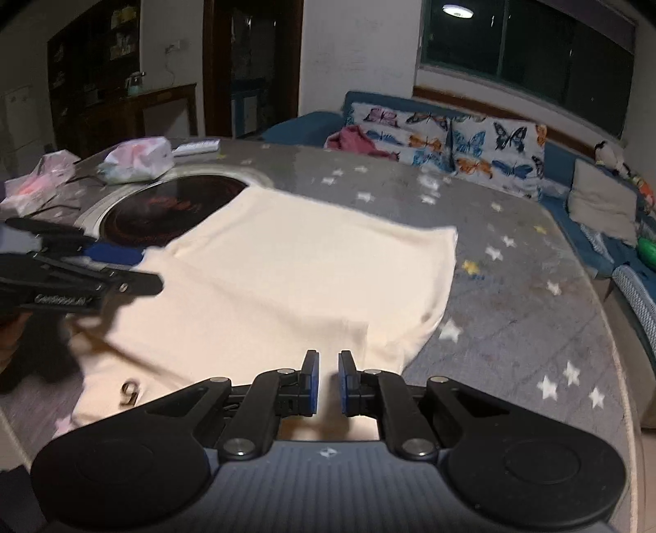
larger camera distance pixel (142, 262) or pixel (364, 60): Pixel (364, 60)
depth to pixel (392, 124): 1.57 m
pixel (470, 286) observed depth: 0.28 m
